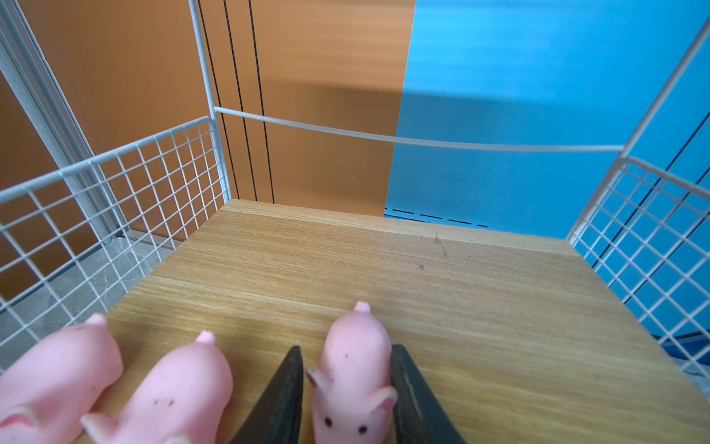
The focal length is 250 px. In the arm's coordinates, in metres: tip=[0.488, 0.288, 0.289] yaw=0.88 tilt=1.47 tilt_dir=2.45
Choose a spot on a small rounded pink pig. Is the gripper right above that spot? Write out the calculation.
Small rounded pink pig: at (353, 395)
Spot straight below the gripper: (343, 356)
Offset right in the picture ≈ 0.004 m
Offset up in the picture ≈ -0.015 m
Picture right, in the arm's axes = (cos(yaw), sin(yaw)) = (cos(0.88), sin(0.88)) = (0.637, 0.771)
Picture up, in the arm's axes = (-sin(yaw), cos(yaw)) = (-0.771, 0.637)
Move = offset right · picture right + offset up · picture up = 0.004 · (0.637, 0.771) + (-0.015) · (-0.771, 0.637) = (0.014, -0.006) m
Target = tip + move = (0.488, 0.288) + (0.014, -0.006) = (0.502, 0.282) m
Length of the move = √(0.014² + (-0.006)²) = 0.015 m
Lined up (within 0.02 m)? 0.015 < 0.02, so yes
